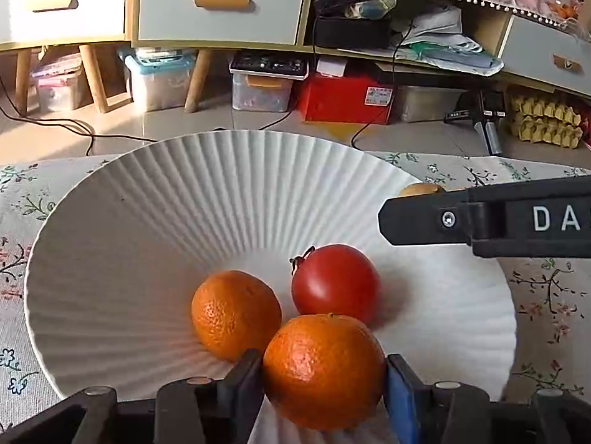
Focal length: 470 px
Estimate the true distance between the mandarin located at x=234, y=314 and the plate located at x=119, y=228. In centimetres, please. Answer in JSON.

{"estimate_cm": 7.6}

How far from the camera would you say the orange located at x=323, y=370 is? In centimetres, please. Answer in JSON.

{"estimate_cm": 12.5}

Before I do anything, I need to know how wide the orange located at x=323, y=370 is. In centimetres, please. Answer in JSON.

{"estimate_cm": 3.5}

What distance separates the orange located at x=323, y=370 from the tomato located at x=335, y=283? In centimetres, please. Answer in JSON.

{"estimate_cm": 7.0}

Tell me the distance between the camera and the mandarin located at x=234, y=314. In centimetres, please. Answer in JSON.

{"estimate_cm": 17.1}

